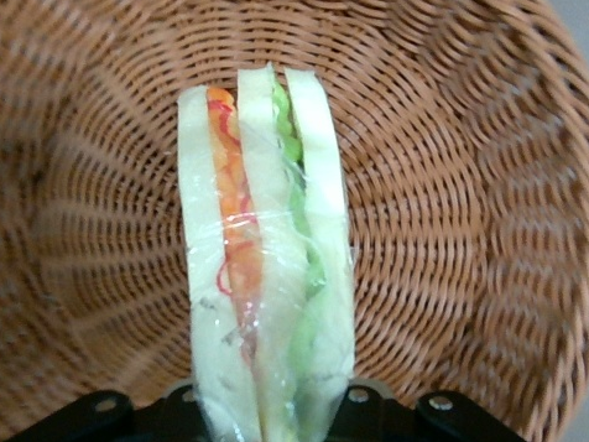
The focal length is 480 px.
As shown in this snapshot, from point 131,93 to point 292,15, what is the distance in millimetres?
82

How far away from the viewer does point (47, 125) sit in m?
0.231

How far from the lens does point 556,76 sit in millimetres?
165

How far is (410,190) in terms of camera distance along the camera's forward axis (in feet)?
0.714

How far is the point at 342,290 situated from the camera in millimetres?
125

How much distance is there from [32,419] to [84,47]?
171 millimetres

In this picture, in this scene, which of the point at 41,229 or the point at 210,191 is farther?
the point at 41,229

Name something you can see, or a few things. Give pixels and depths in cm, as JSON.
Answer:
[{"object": "sandwich", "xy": [262, 296], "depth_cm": 11.9}]

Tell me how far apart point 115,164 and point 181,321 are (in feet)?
0.268

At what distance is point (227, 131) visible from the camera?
0.444ft

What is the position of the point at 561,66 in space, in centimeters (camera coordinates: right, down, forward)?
(9.7, -5.6, 16.7)

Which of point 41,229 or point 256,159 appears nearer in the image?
point 256,159

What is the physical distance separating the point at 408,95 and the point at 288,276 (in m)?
0.126

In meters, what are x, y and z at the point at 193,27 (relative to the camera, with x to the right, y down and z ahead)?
(-0.045, -0.087, 0.216)

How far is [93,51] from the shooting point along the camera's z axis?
0.221 meters

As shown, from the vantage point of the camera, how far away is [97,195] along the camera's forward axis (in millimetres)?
233

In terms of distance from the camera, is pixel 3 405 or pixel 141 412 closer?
pixel 141 412

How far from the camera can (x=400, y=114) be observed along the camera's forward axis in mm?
212
